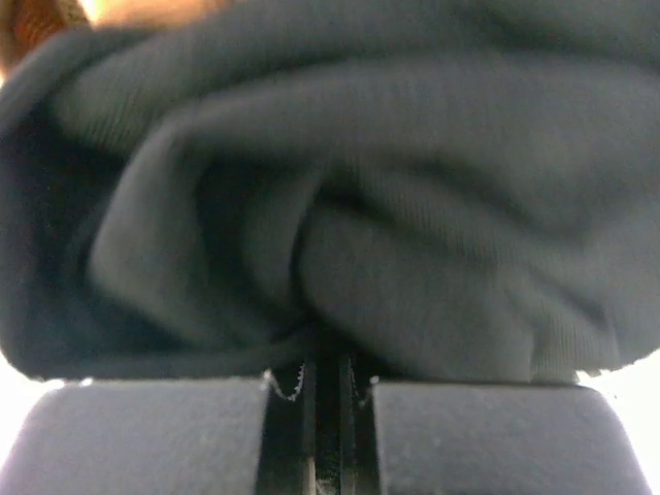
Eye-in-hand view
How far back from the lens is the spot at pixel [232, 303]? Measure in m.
Approximately 0.086 metres.
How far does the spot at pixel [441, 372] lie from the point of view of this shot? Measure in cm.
Approximately 8.1 centimetres.
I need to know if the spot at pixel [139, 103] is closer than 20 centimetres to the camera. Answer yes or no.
Yes.
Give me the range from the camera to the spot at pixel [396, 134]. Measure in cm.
Approximately 7.4 centimetres.
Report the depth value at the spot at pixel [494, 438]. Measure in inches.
Approximately 1.2 inches.
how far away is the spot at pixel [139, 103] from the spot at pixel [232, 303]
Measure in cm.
Approximately 4.5 centimetres.
